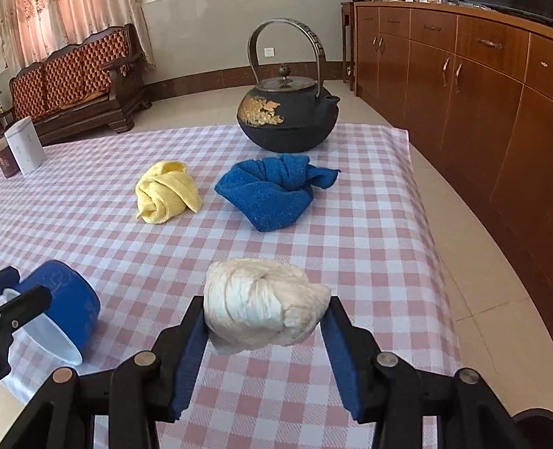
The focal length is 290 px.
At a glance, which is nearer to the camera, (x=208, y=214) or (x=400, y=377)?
(x=400, y=377)

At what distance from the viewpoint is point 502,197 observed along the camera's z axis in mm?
764

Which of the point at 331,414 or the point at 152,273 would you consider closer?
the point at 331,414

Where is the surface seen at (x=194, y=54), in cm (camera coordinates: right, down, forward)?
(-71.4, -152.4, 218.6)

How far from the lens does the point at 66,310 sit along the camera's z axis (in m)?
0.17

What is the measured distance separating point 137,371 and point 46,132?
102.25 inches

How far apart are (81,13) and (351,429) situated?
3194 millimetres

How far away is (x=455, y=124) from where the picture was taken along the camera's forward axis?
3.158 feet

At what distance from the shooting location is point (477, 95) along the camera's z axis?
2.568 ft

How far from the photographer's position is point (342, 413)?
15.3cm

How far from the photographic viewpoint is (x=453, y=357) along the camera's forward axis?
185 millimetres

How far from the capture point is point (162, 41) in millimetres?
2055

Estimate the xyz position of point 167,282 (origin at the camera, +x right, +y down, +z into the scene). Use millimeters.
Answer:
(-100, 53, 249)

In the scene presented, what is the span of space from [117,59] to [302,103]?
2.14 metres

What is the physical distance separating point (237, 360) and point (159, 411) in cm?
13.9

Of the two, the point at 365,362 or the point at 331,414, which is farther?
the point at 331,414

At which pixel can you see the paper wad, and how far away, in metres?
[263,309], 0.100 metres

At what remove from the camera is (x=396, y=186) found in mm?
329
